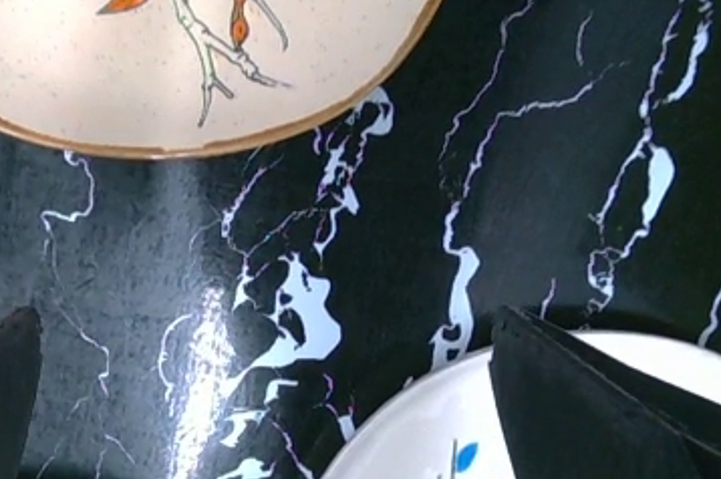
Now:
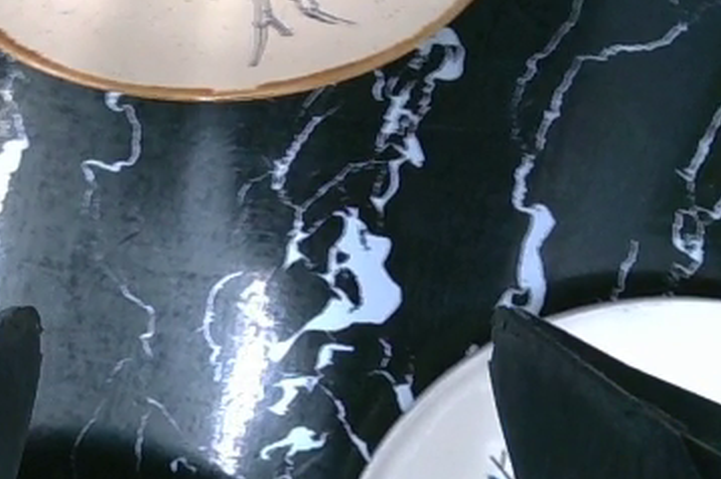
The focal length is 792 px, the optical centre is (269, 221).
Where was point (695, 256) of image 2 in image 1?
[606, 291]
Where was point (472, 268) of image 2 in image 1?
[406, 306]
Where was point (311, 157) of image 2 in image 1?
[254, 207]
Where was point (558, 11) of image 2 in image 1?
[478, 72]
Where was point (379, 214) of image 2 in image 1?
[320, 258]
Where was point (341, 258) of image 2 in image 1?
[285, 299]
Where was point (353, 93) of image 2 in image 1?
[294, 147]
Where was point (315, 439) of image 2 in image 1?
[264, 469]
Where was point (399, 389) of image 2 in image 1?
[342, 420]
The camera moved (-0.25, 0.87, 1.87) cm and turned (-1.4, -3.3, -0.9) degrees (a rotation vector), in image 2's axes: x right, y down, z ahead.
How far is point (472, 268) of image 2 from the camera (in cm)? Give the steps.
Same point in image 1: (406, 306)
Lens distortion: small
With the camera's turn undone = (406, 306) rotated by (1.4, 3.3, 0.9) degrees = (452, 290)
Disparity in y = 290 - 268 = 22 px
Pixels from centre = 290 - 221 = 69 px
Depth = (focal length · move down - pixels from centre · move ahead) / disparity = (792 · 0.87 - 69 · 1.87) / 22 = (689.04 - 129.03) / 22 = 560.01 / 22 = 25.5 cm
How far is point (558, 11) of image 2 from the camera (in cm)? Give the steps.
Same point in image 1: (478, 72)
Lens distortion: small
With the camera's turn undone = (478, 72) rotated by (1.4, 3.3, 0.9) degrees = (531, 53)
Disparity in y = 53 - 11 = 42 px
Pixels from centre = 53 - 221 = -168 px
Depth = (focal length · move down - pixels from centre · move ahead) / disparity = (792 · 0.87 - (-168) · 1.87) / 42 = (689.04 - (-314.16)) / 42 = 1003.2 / 42 = 23.9 cm
